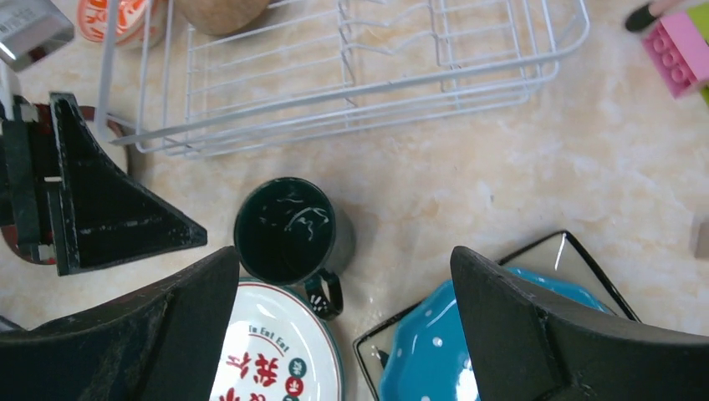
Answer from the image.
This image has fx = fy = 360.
- If you read the photo like a line of English text, does the orange patterned bowl at <131, 38> come after or before the middle? Return JSON.
- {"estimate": "before"}
- Pushing the orange patterned bowl at <131, 38> rightward: does that bring it nearer the image centre? Return JSON.
- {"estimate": "yes"}
